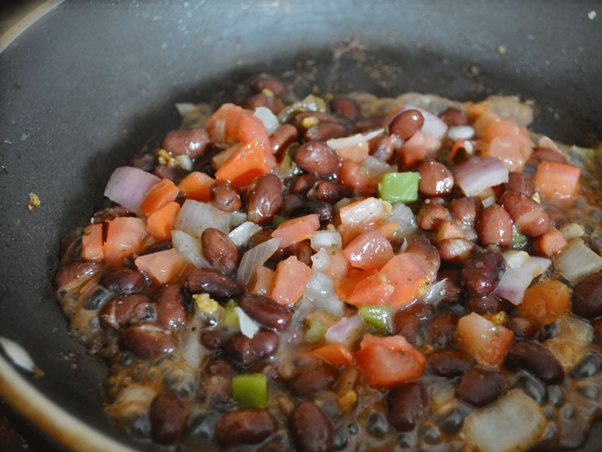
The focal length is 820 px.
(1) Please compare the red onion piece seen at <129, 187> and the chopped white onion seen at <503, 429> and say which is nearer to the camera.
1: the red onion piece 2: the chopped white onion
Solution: 2
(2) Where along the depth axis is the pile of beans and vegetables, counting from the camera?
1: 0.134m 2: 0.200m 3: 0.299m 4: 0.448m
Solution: 2
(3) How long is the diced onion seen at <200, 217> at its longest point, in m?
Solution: 0.014m
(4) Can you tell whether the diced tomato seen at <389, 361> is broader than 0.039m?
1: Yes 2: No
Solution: 2
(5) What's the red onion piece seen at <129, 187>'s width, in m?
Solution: 0.014m
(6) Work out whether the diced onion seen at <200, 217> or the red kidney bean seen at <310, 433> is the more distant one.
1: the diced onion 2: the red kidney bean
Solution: 1
